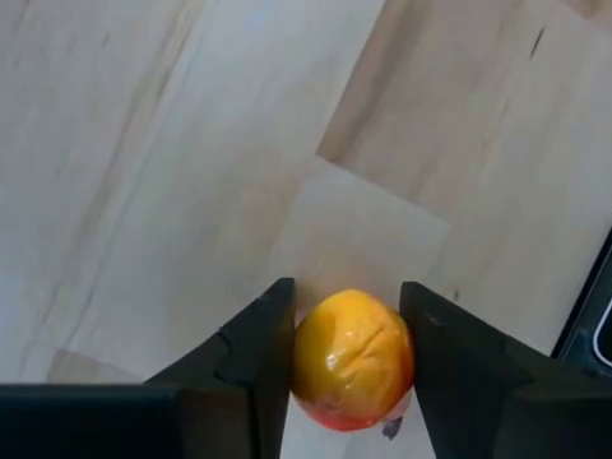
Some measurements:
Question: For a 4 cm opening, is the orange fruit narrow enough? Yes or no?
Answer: Yes

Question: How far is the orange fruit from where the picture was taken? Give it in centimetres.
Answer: 8.5 cm

